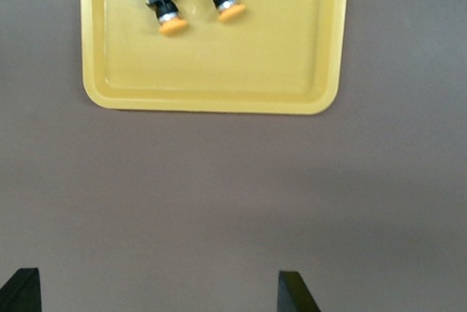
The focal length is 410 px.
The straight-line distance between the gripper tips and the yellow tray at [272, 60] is 43.1cm.
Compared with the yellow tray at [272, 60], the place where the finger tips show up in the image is lower.
